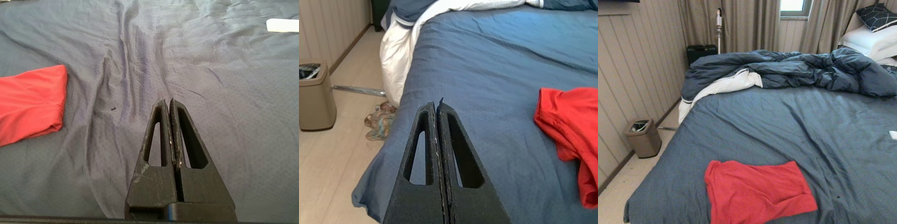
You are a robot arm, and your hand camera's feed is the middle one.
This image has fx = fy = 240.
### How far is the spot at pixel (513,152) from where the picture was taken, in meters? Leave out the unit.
0.397

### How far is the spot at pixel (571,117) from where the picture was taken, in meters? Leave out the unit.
0.414

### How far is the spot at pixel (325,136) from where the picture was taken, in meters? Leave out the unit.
1.289

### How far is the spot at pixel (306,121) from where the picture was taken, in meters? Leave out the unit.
1.275

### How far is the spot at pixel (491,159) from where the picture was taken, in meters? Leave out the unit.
0.388

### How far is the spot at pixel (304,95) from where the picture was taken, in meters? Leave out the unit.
1.203

